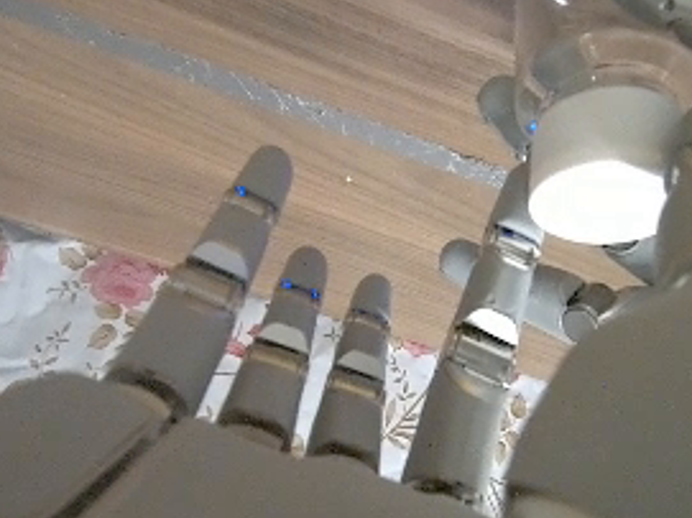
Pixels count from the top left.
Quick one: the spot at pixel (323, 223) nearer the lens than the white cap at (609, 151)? No
